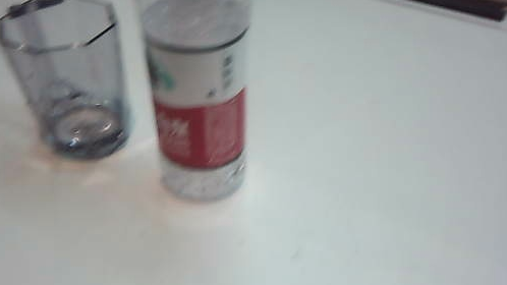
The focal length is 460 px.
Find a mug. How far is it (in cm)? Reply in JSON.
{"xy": [73, 79], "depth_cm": 30.6}
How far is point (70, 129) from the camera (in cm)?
33.7
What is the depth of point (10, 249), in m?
0.303
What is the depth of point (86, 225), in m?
0.315
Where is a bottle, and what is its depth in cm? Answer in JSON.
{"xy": [198, 94], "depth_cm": 25.7}
